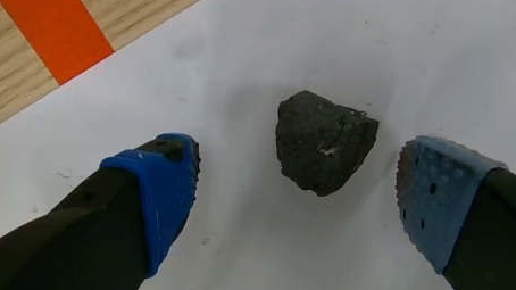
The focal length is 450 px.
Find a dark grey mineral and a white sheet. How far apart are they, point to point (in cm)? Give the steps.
Dark grey mineral: at (326, 139), depth ≈ 10.5 cm
White sheet: at (442, 11), depth ≈ 10.6 cm
Gap across the image ≈ 4.1 cm
Depth gap = 10.6 - 10.5 = 0.1 cm
Straight-line distance = √(gap across the image² + depth gap²) = √(4.1² + 0.1²) = 4.1 cm
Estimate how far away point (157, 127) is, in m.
0.13
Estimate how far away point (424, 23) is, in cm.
10.8
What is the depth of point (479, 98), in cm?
11.4
